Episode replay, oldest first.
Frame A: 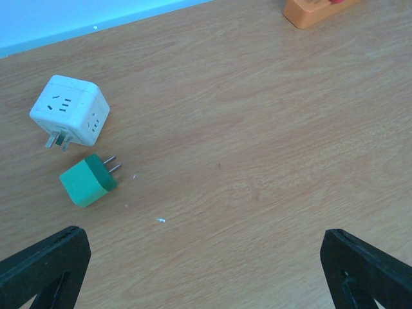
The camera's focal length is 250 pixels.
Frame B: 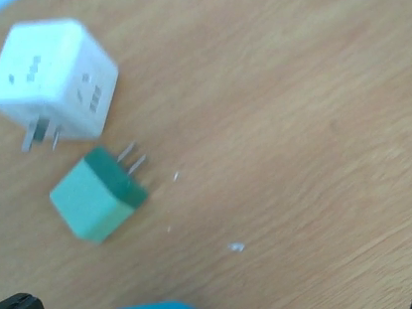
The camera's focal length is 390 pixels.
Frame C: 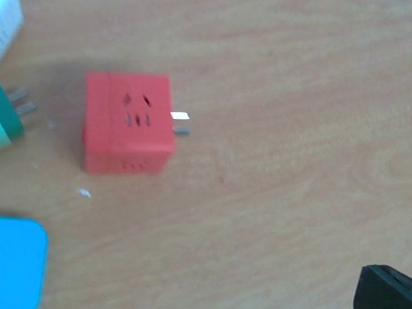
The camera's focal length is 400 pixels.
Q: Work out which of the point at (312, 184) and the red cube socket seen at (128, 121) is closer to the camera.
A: the red cube socket seen at (128, 121)
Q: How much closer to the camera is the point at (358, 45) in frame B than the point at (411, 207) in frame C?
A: 13.8 centimetres
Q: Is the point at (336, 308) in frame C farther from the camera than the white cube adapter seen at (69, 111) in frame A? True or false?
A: true
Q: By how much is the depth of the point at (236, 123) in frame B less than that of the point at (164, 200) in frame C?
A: 6.8 centimetres
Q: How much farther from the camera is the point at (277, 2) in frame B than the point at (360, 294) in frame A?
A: 20.1 centimetres
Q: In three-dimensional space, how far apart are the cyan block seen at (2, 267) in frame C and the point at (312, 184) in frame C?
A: 25.4 centimetres
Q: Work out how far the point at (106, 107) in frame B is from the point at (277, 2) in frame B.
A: 14.1 centimetres
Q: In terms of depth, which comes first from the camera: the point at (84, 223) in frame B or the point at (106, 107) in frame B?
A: the point at (84, 223) in frame B
